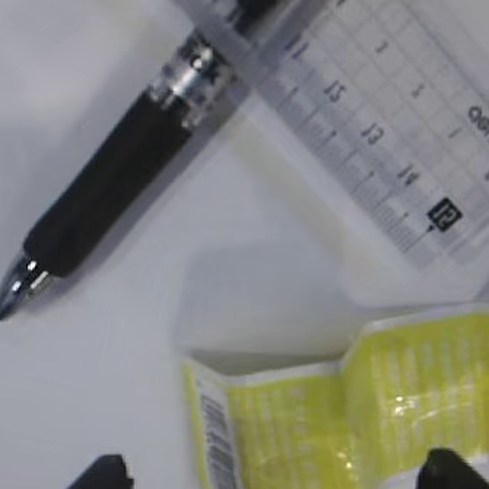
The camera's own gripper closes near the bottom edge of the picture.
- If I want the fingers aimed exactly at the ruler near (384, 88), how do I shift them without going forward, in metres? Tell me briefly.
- Move 0.021 metres right and 0.058 metres up.
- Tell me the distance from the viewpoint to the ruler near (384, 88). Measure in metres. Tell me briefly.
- Close to 0.127 metres.
